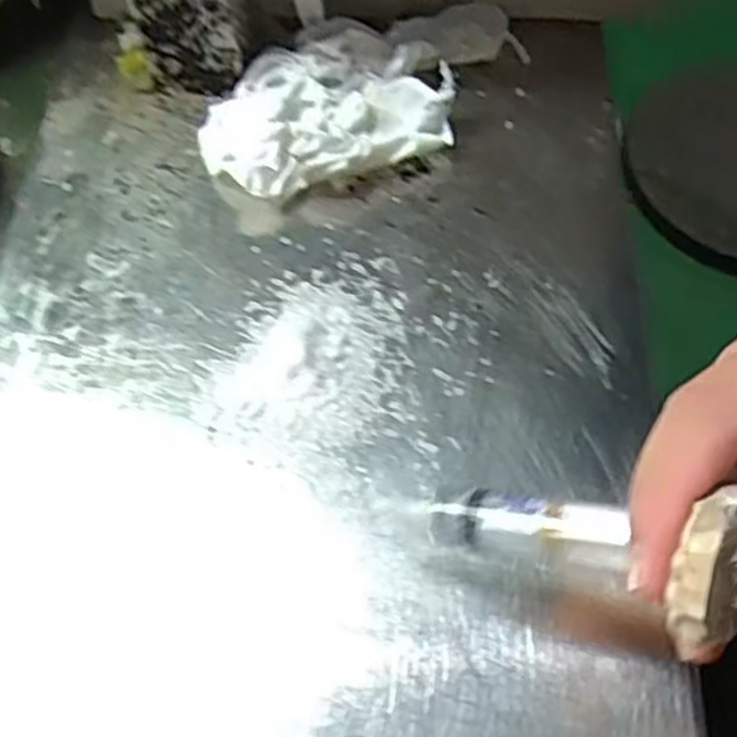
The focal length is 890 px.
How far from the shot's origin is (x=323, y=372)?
0.303 m

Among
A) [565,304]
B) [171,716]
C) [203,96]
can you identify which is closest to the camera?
[171,716]

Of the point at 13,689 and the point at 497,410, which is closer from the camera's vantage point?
the point at 13,689

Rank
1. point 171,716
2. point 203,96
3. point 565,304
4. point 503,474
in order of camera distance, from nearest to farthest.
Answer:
point 171,716
point 503,474
point 565,304
point 203,96

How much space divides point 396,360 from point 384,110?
111mm

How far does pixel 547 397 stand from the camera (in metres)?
0.300

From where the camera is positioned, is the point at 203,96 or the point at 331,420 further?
the point at 203,96

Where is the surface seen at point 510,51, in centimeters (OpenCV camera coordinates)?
(6.0, -13.4, 37.3)

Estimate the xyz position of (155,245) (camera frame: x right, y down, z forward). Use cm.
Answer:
(-8.0, -4.6, 33.6)

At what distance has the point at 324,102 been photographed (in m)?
0.350

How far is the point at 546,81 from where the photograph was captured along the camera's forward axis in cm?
37.0

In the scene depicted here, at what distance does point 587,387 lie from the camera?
0.301 metres

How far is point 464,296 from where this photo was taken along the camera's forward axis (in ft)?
1.053

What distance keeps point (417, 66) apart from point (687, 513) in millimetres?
237

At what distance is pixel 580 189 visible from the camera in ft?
1.137

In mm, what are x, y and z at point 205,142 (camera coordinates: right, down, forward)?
(-64, -89, 354)

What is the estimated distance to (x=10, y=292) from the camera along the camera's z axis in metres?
0.327

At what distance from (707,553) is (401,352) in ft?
0.488

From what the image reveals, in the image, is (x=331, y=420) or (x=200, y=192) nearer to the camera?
(x=331, y=420)

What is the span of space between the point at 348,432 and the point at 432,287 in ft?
0.212

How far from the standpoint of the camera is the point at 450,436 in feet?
0.966

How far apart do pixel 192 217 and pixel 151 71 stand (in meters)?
0.073

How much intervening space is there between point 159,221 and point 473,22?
0.152 metres
